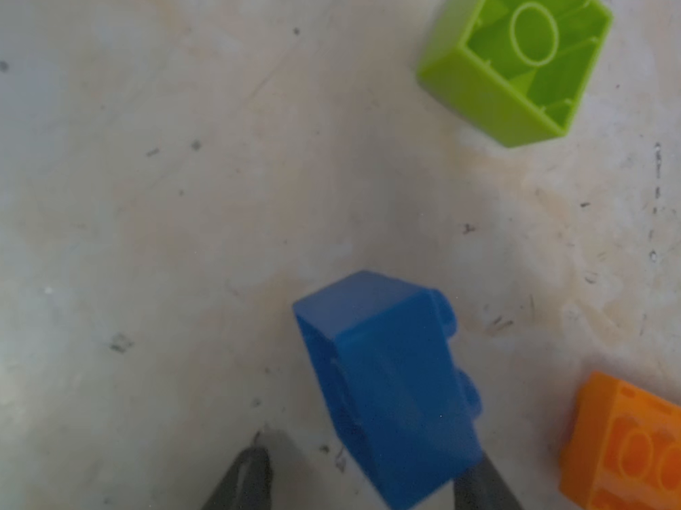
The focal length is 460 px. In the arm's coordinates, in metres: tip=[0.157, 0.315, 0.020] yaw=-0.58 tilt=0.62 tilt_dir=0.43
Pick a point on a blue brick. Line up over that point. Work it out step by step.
Blue brick: at (402, 401)
Where the gripper would land: (366, 460)
Offset right in the image: about -0.003 m
Offset up in the image: about 0.019 m
Image right, in the arm's axes = (cos(yaw), sin(yaw)) = (cos(-0.58), sin(-0.58)) = (0.836, -0.548)
Image up, in the arm's axes = (-sin(yaw), cos(yaw)) = (0.548, 0.836)
Move = offset right * image right + offset up * image up = -0.003 * (0.836, -0.548) + 0.019 * (0.548, 0.836) = (0.008, 0.018) m
New position = tip + move = (0.157, 0.315) + (0.008, 0.018) = (0.165, 0.333) m
Length of the move = sqrt(0.008^2 + 0.018^2) = 0.01970 m
Lined up before the move (within 0.02 m)? 0.01970 < 0.02, so yes
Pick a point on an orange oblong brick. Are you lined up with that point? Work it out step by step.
Orange oblong brick: at (656, 466)
Where the gripper would land: (366, 460)
Offset right in the image: about 0.082 m
Offset up in the image: about -0.013 m
Image right, in the arm's axes = (cos(yaw), sin(yaw)) = (cos(-0.58), sin(-0.58)) = (0.836, -0.548)
Image up, in the arm's axes = (-sin(yaw), cos(yaw)) = (0.548, 0.836)
Move = offset right * image right + offset up * image up = 0.082 * (0.836, -0.548) + (-0.013) * (0.548, 0.836) = (0.061, -0.056) m
New position = tip + move = (0.157, 0.315) + (0.061, -0.056) = (0.218, 0.259) m
Length of the move = sqrt(0.061^2 + (-0.056)^2) = 0.083 m
Lined up (within 0.02 m)? 0.083 >= 0.02, so no
